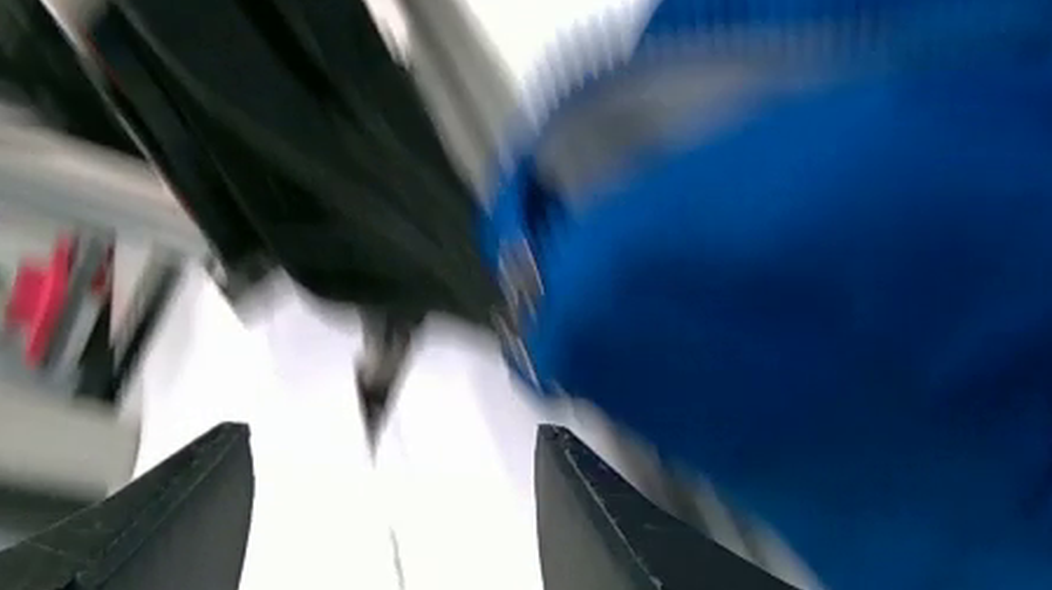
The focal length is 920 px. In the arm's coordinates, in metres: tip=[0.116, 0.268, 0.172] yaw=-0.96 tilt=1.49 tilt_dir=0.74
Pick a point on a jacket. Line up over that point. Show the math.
Jacket: pixel (872, 239)
Where the gripper would land: (946, 586)
Offset right in the picture ≈ 0.054 m, ignoring height (the point only appears left of the landing spot because of the viewpoint)
Offset up in the picture ≈ 0.032 m
Picture right, in the arm's axes = (cos(yaw), sin(yaw)) = (cos(-0.96), sin(-0.96)) = (0.574, -0.819)
Picture up, in the arm's axes = (-sin(yaw), cos(yaw)) = (0.819, 0.574)
Move = offset right * picture right + offset up * picture up = 0.054 * (0.574, -0.819) + 0.032 * (0.819, 0.574) = (0.057, -0.026) m
Goal = tip + move = (0.116, 0.268) + (0.057, -0.026) = (0.173, 0.242) m
Distance to move = sqrt(0.057^2 + (-0.026)^2) = 0.063 m
Lined up already (within 0.02 m)? 0.063 >= 0.02, so no
